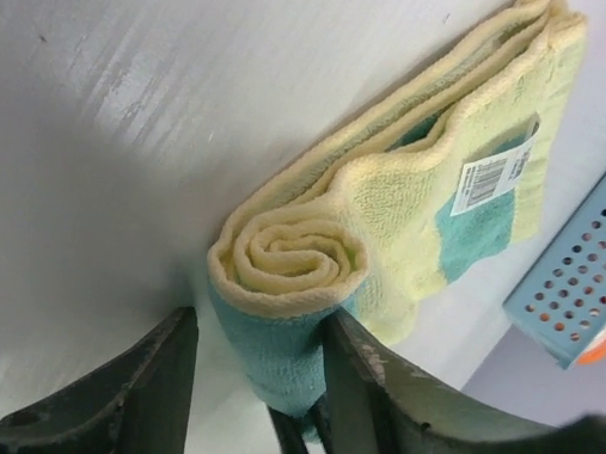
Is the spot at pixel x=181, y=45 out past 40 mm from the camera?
Yep.
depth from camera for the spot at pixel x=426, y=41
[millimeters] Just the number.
161
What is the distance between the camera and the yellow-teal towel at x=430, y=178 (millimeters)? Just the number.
168
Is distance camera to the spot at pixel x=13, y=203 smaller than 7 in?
Yep.
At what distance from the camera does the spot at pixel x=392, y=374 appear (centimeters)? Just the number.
9.3
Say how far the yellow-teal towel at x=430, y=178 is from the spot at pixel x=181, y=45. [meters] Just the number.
0.097
